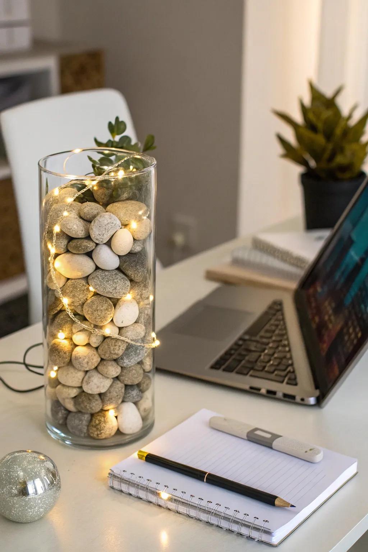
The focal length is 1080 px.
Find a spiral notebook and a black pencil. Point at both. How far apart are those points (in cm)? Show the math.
Spiral notebook: at (237, 468), depth: about 102.5 cm
Black pencil: at (214, 480), depth: about 99.9 cm
Gap across the image: about 2.3 cm
Depth gap = 102.5 - 99.9 = 2.6 cm
Distance = sqrt(gap across the image^2 + depth gap^2) = sqrt(2.3^2 + 2.6^2) = 3.5 cm
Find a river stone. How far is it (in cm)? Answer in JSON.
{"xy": [128, 211], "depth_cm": 102.1}
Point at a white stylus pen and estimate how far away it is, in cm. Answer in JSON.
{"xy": [267, 438], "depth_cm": 106.6}
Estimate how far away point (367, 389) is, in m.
1.218
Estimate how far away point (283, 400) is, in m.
1.176
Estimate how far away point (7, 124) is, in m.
1.556
